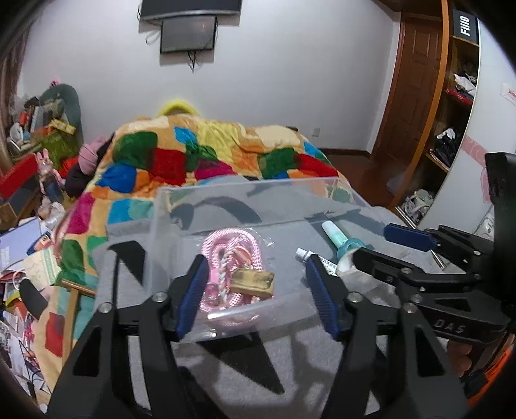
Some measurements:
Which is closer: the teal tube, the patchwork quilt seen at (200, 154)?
the teal tube
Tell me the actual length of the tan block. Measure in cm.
3.9 cm
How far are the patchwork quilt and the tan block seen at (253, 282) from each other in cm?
59.9 cm
